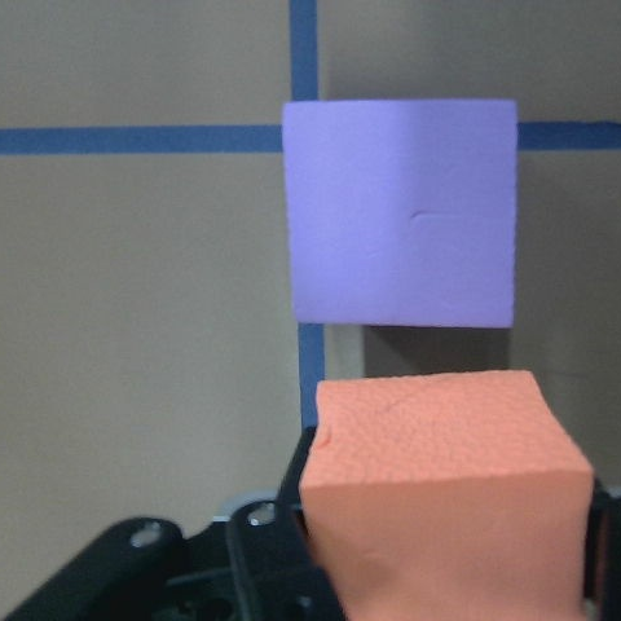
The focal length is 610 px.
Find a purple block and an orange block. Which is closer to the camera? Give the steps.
Purple block: pixel (403, 212), depth ≈ 16.0 cm
Orange block: pixel (446, 500), depth ≈ 11.5 cm
Comparison: 11.5 < 16.0
Closer to the camera: orange block
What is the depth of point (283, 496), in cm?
11.4
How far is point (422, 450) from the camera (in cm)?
12.4
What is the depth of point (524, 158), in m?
0.215
